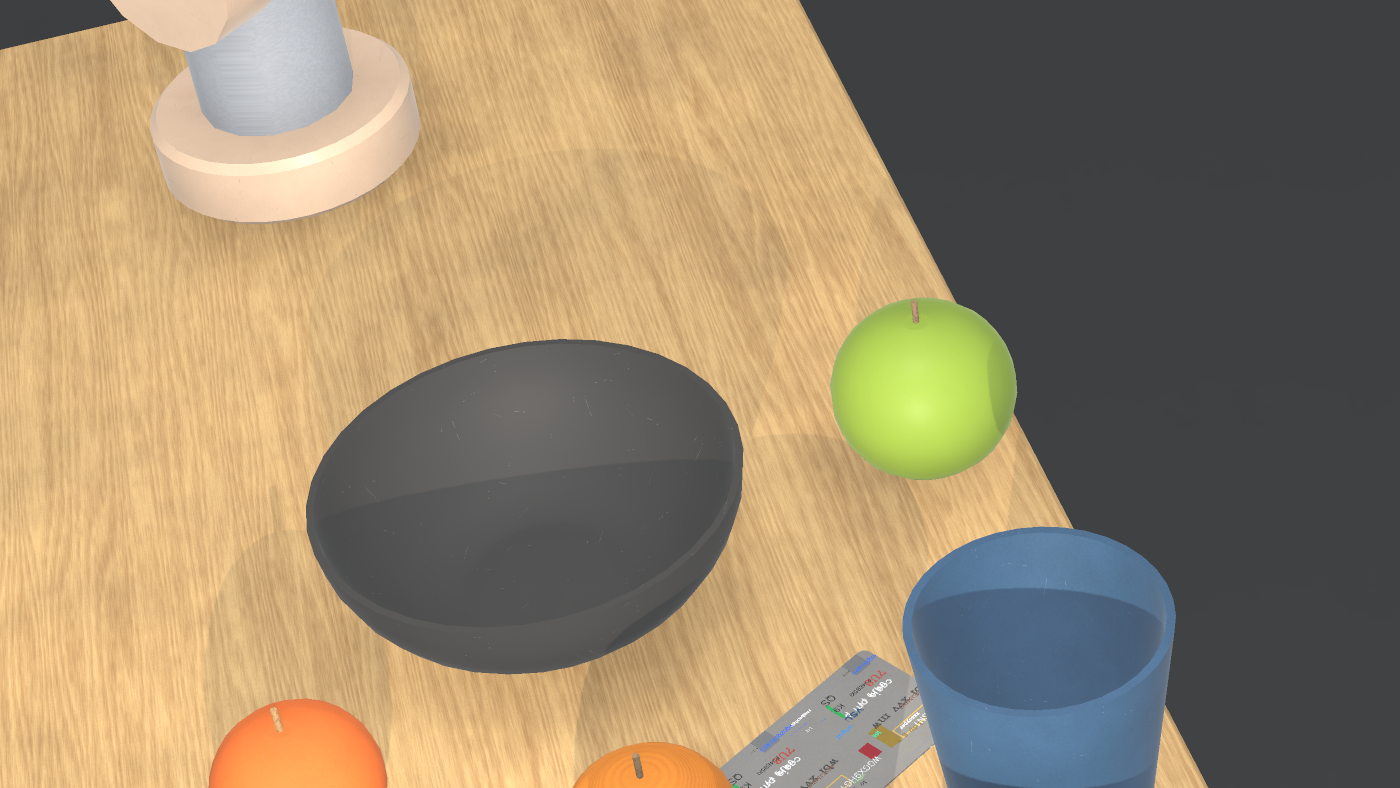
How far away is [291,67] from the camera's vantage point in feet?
4.36

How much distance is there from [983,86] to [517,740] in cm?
199.9

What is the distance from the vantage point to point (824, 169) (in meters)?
1.33

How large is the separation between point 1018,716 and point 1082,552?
3.32 inches

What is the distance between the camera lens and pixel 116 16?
3.33 m

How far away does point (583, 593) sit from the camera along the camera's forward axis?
3.661 ft

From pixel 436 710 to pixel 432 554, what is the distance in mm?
81

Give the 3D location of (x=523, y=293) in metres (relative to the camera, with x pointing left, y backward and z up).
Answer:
(0.080, -1.282, 0.046)

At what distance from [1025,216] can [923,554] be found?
170.8cm

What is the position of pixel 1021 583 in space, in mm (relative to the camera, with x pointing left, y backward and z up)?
(-109, -961, -64)

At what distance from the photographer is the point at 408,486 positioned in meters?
1.15

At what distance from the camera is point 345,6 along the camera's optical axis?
150.2cm

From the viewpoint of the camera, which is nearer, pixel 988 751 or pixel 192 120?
pixel 988 751

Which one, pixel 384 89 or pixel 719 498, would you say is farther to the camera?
pixel 384 89

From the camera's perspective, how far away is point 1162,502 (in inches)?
96.11

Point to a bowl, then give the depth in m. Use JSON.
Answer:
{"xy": [528, 504], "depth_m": 1.159}

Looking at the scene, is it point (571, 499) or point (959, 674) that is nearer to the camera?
point (959, 674)

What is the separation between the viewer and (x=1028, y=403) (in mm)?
2567
